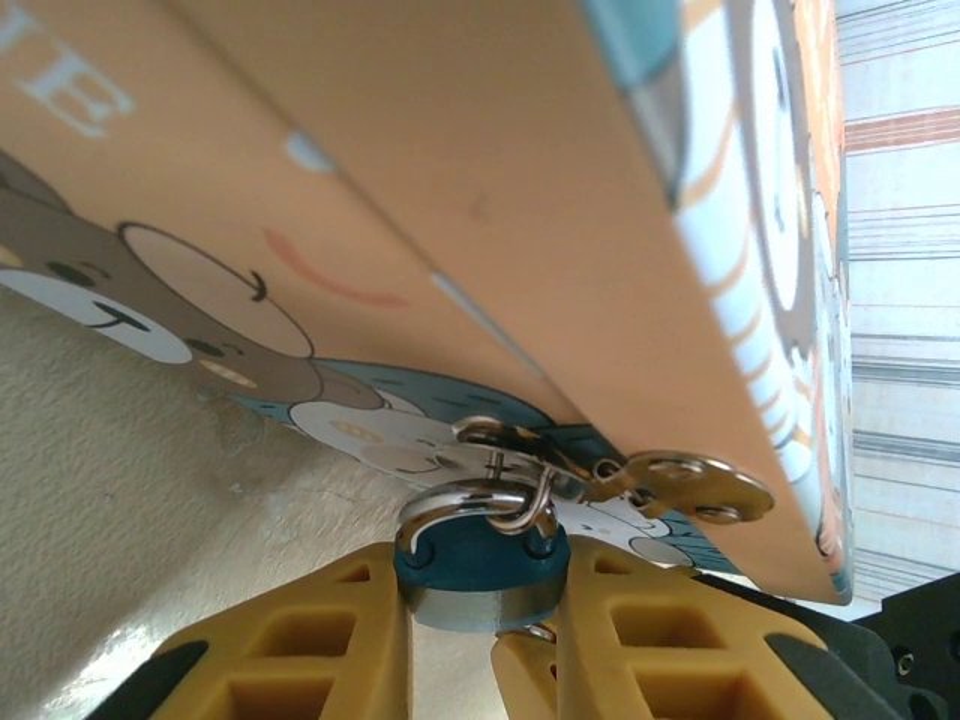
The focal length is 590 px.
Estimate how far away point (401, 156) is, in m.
0.035
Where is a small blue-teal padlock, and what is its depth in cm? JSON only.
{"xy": [471, 576], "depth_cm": 7.6}
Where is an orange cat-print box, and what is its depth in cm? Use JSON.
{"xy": [398, 224], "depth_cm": 4.0}
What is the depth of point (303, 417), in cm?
8.7
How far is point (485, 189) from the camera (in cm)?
3.5
